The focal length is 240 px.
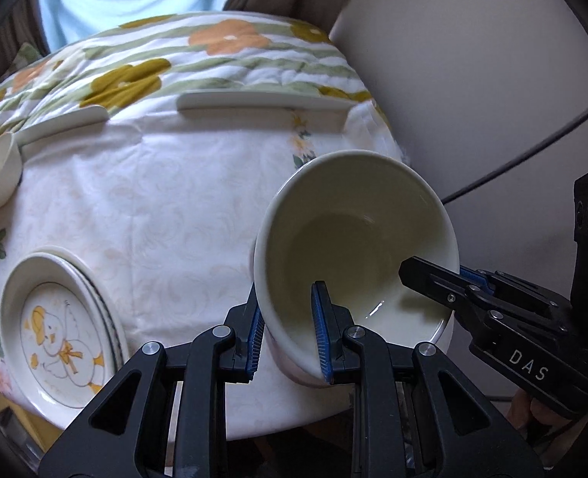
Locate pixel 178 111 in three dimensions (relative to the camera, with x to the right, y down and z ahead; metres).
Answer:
(-0.163, -0.178, 0.267)

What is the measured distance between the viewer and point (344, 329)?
0.082 metres

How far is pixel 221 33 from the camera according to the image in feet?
2.021

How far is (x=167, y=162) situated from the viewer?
0.822 ft

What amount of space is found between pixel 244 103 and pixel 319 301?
306 millimetres

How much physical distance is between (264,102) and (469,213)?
62.9cm

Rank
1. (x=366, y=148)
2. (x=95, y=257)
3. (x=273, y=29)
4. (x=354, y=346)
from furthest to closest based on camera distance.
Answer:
(x=273, y=29) → (x=366, y=148) → (x=95, y=257) → (x=354, y=346)

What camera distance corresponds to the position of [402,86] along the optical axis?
2.238 ft

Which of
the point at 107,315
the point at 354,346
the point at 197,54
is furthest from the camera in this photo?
the point at 197,54

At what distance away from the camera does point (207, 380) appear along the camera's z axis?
5.5 cm

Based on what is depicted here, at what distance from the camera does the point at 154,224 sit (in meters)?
0.226

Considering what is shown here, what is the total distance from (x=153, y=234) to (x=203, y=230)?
0.192 ft

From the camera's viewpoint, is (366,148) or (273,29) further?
(273,29)

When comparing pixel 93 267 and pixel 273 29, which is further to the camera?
pixel 273 29

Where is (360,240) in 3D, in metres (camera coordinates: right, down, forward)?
(0.045, 0.001, 0.155)

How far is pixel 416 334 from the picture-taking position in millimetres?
122

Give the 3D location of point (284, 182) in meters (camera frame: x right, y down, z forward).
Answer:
(-0.012, -0.071, 0.291)

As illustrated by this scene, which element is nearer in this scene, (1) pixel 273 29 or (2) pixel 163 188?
(2) pixel 163 188

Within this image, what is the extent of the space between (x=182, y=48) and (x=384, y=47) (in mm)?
797

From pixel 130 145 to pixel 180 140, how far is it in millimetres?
73

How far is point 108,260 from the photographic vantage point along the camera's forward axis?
0.643 ft

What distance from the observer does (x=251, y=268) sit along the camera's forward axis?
246 mm

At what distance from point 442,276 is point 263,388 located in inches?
7.76
